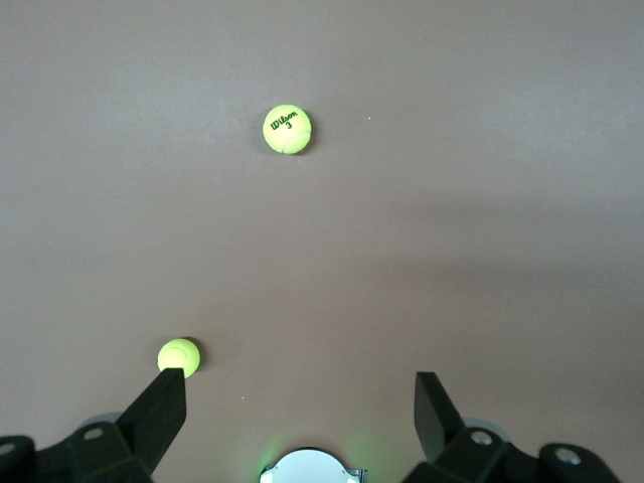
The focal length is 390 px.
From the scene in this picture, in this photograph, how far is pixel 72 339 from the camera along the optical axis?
694 millimetres

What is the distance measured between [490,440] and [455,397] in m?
0.659

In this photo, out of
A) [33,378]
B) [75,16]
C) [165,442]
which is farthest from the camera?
[33,378]

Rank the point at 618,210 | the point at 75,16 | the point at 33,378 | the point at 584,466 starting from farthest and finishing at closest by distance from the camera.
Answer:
1. the point at 33,378
2. the point at 618,210
3. the point at 75,16
4. the point at 584,466

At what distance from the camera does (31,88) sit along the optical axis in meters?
0.597

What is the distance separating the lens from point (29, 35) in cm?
58.0

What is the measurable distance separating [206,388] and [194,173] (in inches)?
15.21

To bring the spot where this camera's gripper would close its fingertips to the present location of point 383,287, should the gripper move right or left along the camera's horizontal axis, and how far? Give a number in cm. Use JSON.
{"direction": "right", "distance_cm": 10.8}

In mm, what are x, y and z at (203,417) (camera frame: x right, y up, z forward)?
(-226, -319, 723)

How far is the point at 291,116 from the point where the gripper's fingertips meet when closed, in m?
0.447

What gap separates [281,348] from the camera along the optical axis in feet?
2.243

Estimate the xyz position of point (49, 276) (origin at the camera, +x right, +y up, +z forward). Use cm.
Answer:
(-47.6, -5.3, 66.8)

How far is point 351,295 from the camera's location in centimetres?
65.7

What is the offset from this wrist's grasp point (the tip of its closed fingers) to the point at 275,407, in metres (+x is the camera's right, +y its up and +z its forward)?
(-0.081, -0.233, 0.547)

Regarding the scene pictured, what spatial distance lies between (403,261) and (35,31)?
0.659 meters

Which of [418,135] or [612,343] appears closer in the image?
[418,135]

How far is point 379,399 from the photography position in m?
0.701

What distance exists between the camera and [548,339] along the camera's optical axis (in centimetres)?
66.2

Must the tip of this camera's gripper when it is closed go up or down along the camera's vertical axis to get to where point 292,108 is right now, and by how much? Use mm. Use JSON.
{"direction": "up", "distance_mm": 255}

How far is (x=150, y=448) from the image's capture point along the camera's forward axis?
0.124m

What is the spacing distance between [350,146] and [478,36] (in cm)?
23.9

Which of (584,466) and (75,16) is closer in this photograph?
(584,466)

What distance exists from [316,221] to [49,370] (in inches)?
22.30

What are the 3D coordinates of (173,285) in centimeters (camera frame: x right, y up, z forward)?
(-25.9, -6.7, 66.4)

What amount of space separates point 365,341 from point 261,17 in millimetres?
536

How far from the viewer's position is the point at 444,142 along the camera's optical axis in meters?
0.595

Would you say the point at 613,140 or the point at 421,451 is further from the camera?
the point at 421,451
